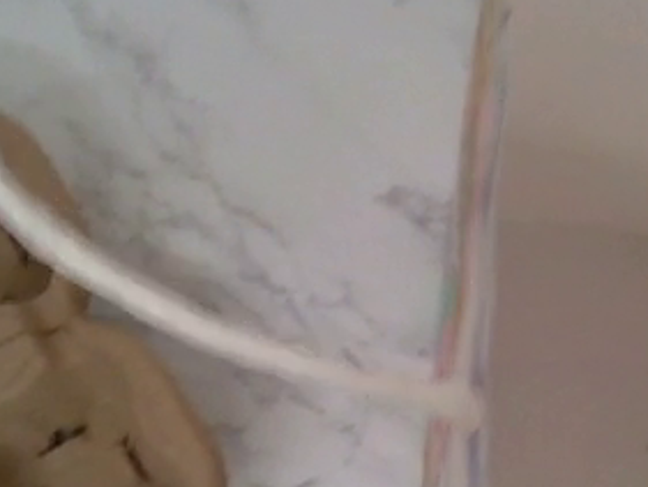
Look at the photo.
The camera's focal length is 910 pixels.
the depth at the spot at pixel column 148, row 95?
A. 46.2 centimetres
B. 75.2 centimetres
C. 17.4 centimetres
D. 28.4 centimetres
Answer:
A
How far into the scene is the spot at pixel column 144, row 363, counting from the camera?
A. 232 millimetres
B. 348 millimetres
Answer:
B
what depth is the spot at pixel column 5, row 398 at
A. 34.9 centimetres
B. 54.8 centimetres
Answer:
A
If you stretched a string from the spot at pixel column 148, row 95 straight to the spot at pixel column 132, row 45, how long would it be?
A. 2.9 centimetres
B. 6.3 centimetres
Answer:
A
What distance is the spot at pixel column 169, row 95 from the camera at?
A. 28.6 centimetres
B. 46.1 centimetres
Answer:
B
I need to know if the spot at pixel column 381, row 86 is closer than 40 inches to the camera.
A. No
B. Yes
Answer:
B
